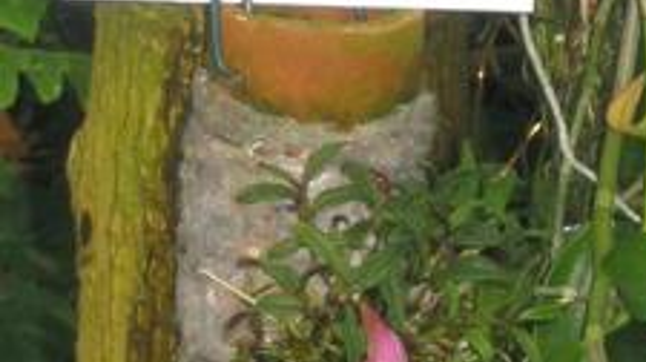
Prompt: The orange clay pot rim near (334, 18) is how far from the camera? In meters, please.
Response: 1.218 meters

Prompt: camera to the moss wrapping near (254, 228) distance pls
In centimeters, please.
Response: 122.4 centimeters

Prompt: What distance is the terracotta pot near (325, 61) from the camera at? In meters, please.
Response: 1.196 meters

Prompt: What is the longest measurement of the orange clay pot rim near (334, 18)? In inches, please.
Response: 2.5 inches

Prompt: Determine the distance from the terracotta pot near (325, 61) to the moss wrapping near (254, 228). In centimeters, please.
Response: 6.5 centimeters

